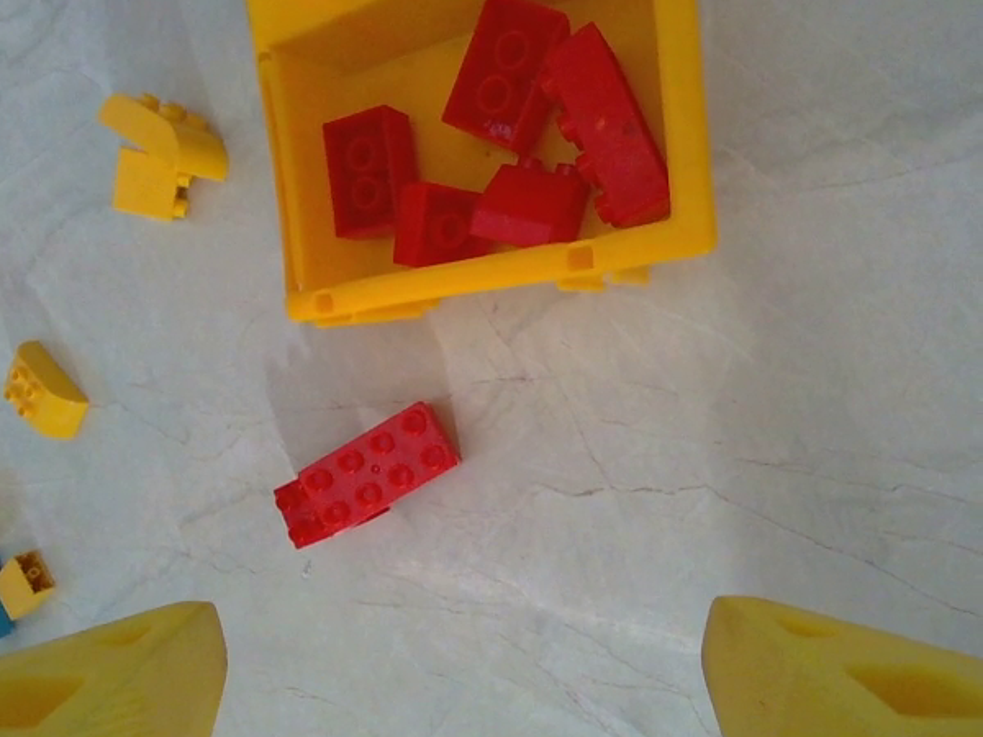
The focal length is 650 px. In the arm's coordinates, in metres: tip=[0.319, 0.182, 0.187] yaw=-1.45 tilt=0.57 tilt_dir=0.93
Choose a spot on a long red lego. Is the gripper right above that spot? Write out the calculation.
Long red lego: at (620, 159)
Where the gripper would land: (650, 448)
Offset right in the picture ≈ -0.005 m
Offset up in the picture ≈ 0.102 m
Picture right, in the arm's axes = (cos(yaw), sin(yaw)) = (cos(-1.45), sin(-1.45)) = (0.121, -0.993)
Picture up, in the arm's axes = (-sin(yaw), cos(yaw)) = (0.993, 0.121)
Move = offset right × picture right + offset up × picture up = -0.005 × (0.121, -0.993) + 0.102 × (0.993, 0.121) = (0.101, 0.017) m
Target = tip + move = (0.319, 0.182) + (0.101, 0.017) = (0.420, 0.199) m
Distance to move = √(0.101² + 0.017²) = 0.102 m
Lined up (within 0.02 m)? 0.102 ≥ 0.02, so no
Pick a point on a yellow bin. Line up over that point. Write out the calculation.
Yellow bin: at (336, 56)
Where the gripper would land: (650, 448)
Offset right in the picture ≈ -0.122 m
Offset up in the picture ≈ 0.162 m
Picture right, in the arm's axes = (cos(yaw), sin(yaw)) = (cos(-1.45), sin(-1.45)) = (0.121, -0.993)
Picture up, in the arm's axes = (-sin(yaw), cos(yaw)) = (0.993, 0.121)
Move = offset right × picture right + offset up × picture up = -0.122 × (0.121, -0.993) + 0.162 × (0.993, 0.121) = (0.146, 0.141) m
Target = tip + move = (0.319, 0.182) + (0.146, 0.141) = (0.465, 0.323) m
Distance to move = √(0.146² + 0.141²) = 0.203 m
Lined up before the move (within 0.02 m)? 0.203 ≥ 0.02, so no
